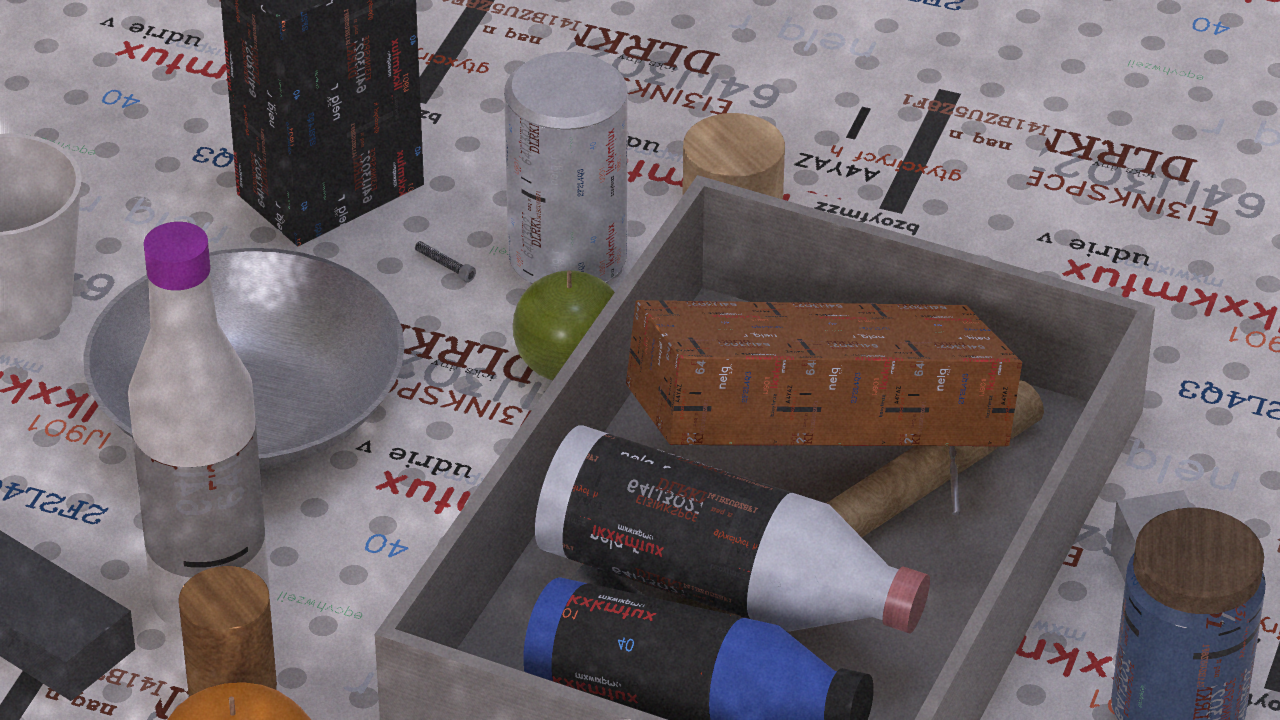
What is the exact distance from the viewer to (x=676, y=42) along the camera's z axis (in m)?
2.317

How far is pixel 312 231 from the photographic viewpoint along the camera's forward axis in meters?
2.175

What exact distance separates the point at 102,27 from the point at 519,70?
34.7 cm

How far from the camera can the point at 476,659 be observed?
183.3 centimetres

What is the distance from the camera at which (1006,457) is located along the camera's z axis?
2044mm

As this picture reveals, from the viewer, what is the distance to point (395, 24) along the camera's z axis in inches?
83.80

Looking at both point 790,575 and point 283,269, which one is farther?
point 283,269

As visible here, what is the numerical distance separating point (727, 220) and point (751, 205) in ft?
0.067

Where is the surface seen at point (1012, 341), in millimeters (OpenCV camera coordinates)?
(198, -10, 2073)

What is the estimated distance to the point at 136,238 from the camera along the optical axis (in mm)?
2180

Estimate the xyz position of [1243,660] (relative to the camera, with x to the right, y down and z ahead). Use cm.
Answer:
(28.7, 14.3, 185.5)

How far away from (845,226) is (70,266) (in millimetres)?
418

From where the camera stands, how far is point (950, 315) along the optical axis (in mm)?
2023

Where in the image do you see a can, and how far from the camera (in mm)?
[566, 166], 2082 mm

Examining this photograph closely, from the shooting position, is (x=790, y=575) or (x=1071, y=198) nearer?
(x=790, y=575)

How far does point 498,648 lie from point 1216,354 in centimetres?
44.4

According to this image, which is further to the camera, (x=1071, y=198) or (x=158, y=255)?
(x=1071, y=198)

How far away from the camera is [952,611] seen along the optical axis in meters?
1.959
